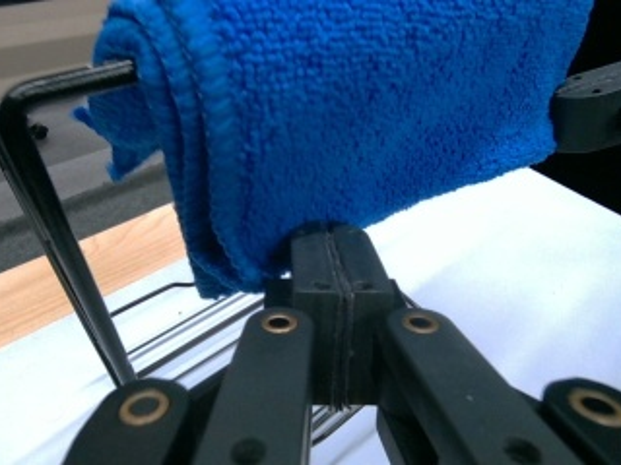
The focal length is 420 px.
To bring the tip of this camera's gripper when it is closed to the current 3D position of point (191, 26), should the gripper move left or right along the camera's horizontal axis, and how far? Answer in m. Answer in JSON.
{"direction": "left", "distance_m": 0.022}

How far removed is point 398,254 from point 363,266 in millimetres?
345

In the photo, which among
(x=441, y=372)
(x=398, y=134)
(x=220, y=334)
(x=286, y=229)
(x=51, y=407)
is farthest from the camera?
(x=220, y=334)

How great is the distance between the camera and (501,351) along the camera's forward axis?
1.159 feet

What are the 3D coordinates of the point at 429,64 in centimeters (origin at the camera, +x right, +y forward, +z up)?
(3.3, 11.8, 4.6)

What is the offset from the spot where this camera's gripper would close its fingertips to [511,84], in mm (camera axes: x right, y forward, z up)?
(64, 29, 57)

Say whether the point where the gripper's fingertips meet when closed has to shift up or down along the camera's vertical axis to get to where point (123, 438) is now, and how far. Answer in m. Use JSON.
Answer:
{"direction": "down", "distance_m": 0.017}

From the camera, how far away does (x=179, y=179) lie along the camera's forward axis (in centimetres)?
8.3

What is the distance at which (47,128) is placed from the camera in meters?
1.55

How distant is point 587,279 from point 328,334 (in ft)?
1.44

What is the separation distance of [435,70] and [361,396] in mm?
90

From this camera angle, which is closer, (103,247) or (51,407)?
(51,407)

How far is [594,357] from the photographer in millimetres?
361

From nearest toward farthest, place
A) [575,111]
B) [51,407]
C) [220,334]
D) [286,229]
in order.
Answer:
[286,229], [575,111], [51,407], [220,334]

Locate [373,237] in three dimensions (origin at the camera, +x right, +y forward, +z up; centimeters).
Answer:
(6.4, 43.8, -0.5)

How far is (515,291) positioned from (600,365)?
0.277 feet

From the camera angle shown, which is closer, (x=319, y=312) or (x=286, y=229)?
(x=319, y=312)

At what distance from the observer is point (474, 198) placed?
19.94 inches

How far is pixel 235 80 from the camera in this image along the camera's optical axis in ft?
0.25

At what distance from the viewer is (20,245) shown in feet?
3.71

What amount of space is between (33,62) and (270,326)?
4.433 ft

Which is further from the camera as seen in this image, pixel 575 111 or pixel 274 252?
pixel 575 111

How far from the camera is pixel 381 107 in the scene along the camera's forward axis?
0.12 m

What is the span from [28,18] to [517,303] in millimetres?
1271

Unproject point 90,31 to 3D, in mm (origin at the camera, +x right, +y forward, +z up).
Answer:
(-623, 1143, 568)

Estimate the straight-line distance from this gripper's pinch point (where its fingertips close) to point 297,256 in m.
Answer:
0.02

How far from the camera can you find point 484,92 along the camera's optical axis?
13.7 cm
